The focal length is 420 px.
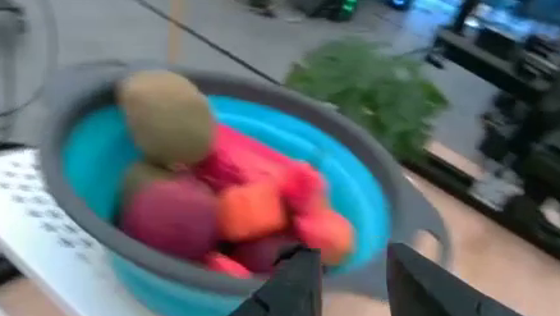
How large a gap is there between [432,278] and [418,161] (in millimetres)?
699

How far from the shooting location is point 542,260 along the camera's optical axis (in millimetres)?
618

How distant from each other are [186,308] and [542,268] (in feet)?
2.002

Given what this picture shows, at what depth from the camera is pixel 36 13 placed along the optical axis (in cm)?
290.4

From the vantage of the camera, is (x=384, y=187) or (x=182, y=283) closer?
(x=182, y=283)

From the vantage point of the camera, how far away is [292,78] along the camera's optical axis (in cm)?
50.4

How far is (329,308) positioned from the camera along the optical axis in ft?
1.424

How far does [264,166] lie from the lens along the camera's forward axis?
0.802ft

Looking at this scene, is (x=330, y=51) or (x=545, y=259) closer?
(x=330, y=51)

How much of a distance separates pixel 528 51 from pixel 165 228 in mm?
490

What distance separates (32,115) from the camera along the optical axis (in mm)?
1990

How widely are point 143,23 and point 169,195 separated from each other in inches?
132.20

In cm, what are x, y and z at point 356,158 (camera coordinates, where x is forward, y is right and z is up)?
(27.5, 5.1, 0.0)

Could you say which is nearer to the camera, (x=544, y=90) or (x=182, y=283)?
(x=182, y=283)

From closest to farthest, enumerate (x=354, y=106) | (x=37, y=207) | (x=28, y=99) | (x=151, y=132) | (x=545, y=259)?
(x=151, y=132), (x=37, y=207), (x=354, y=106), (x=545, y=259), (x=28, y=99)

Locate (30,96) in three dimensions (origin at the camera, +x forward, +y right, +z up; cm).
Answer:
(211.0, -119.9, 29.2)

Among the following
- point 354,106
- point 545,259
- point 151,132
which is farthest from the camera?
point 545,259

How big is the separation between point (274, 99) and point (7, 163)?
18.7 centimetres

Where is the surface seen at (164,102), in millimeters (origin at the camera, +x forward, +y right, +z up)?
(232, -62, 29)

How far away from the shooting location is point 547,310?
1.712 feet

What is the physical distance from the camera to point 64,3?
3.174m

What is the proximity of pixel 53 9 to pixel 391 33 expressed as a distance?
3458 mm

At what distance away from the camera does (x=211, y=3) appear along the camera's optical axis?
13.688 feet
